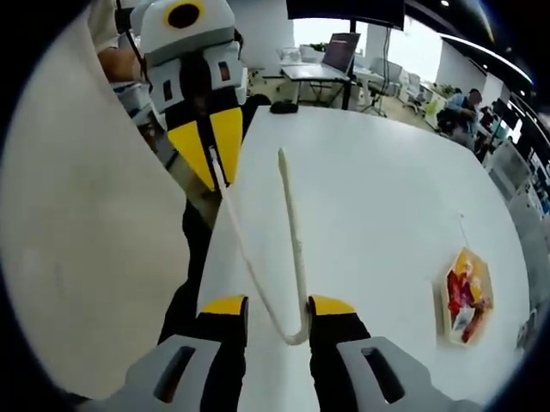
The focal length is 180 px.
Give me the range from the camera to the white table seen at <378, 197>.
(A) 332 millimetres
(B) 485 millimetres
(A)
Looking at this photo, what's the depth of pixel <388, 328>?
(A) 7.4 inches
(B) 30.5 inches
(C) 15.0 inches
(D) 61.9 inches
(A)
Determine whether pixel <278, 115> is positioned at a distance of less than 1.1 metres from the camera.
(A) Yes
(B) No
(A)
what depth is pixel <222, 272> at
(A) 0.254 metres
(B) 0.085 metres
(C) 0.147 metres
(A)
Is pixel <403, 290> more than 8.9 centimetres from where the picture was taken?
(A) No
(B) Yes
(B)
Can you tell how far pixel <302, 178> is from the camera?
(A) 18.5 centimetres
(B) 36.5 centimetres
(B)
